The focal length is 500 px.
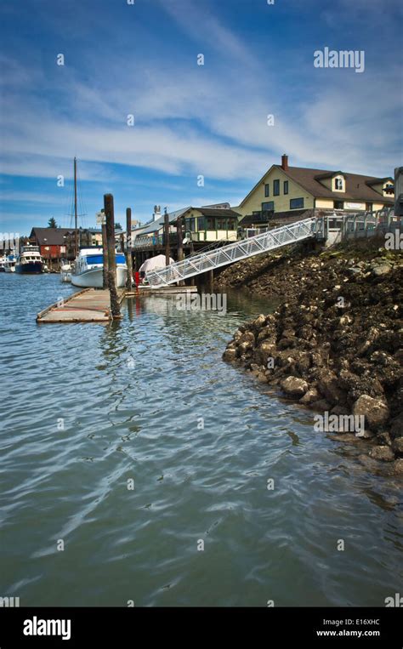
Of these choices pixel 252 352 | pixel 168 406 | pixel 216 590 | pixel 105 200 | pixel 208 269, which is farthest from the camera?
pixel 208 269

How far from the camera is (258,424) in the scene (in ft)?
29.1

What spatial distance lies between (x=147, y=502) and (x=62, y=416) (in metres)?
3.63

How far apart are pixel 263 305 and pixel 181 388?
17.8 metres

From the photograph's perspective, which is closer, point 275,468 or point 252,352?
point 275,468

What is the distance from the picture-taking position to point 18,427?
28.4 feet

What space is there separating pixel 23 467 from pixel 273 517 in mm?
3629

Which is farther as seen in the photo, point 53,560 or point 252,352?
point 252,352

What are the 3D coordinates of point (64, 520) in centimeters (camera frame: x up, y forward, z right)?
(-226, 575, -158)

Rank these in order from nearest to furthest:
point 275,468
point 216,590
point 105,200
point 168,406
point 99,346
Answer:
point 216,590
point 275,468
point 168,406
point 99,346
point 105,200

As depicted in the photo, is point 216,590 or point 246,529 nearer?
point 216,590

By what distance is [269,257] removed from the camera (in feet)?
136

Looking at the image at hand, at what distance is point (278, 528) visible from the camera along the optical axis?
5.58 metres

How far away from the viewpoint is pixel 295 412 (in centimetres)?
946

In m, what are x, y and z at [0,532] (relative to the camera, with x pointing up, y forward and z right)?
(-2.30, 5.55, -2.23)

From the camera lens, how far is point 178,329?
2030 cm

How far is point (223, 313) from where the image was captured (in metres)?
25.7

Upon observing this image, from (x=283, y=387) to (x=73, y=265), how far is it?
50.6m

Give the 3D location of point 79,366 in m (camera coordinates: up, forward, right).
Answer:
(-1.11, 13.38, -3.26)

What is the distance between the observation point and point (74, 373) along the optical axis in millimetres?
12484

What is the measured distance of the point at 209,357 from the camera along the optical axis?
14.6 m

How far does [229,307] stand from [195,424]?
20.0m

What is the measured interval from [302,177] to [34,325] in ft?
138
